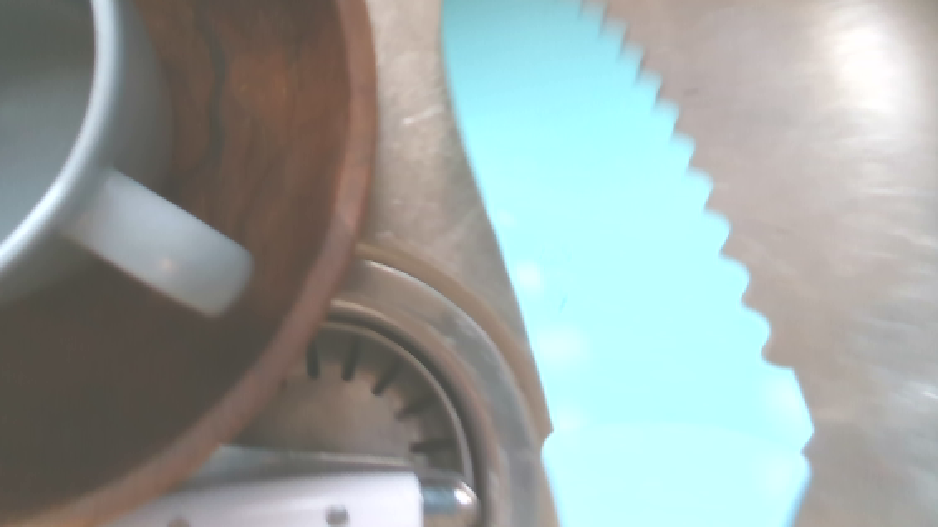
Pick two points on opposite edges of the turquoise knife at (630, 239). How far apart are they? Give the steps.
Physical span ≈ 5.5 cm
Opposite edges: (509, 270), (717, 217)
Span in the image = √((717 - 509)² + (270 - 217)²) = 215 px
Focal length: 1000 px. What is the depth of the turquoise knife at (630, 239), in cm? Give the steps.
Distance from the camera = focal length · physical span / span in the image = 1000 · 5.5 / 215 = 25.6 cm
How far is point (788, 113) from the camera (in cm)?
26.2
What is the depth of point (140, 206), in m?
0.179
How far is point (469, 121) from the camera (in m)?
0.259
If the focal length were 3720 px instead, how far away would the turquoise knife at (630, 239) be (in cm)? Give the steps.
Distance from the camera = focal length · physical span / span in the image = 3720 · 5.5 / 215 = 95.2 cm
